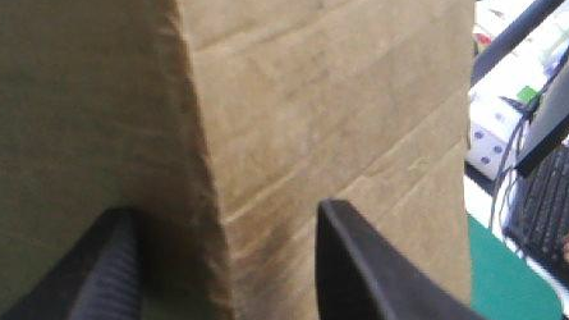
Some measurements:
### how far to strafe and how far to raise or lower to aim at the brown box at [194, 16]
(in inches)
0.2 left, then 1.8 up

### What's the distance from my viewpoint to the brown box? (in inches) Leave out the unit.
3.9

